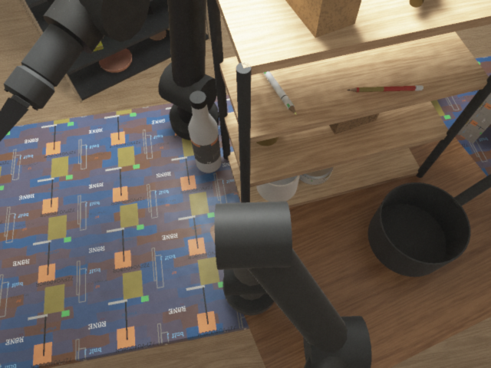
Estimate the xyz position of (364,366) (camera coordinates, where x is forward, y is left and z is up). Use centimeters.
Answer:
(59.9, -18.1, -27.7)

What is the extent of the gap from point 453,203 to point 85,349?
764mm

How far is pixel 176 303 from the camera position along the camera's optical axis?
2.557 ft

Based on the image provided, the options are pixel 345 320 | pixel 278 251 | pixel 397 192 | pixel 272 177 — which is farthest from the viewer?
pixel 397 192

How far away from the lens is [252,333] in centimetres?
75.2

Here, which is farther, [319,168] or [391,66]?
[319,168]

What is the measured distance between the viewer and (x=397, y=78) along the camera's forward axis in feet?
2.110

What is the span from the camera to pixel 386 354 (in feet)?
2.407

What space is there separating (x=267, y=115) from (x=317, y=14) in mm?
187

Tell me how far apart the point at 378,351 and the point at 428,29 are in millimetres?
562

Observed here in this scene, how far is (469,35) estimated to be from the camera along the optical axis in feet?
6.964

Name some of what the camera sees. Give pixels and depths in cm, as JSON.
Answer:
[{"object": "bottle", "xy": [204, 135], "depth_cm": 79.0}, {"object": "pencil", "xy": [387, 89], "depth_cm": 62.5}]

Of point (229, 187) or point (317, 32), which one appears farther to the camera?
point (229, 187)

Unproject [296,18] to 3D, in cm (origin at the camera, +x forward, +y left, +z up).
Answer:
(49.8, -6.4, 21.0)

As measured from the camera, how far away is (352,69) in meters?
0.653

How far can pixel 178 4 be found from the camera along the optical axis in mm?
692

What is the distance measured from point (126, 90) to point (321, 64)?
1507 millimetres

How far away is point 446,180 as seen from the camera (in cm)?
90.4
